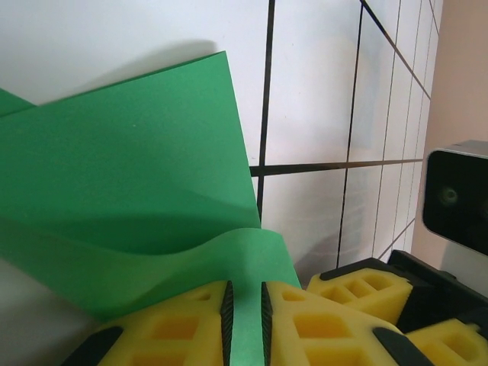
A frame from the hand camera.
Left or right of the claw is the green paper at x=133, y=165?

Pretty sure it's left.

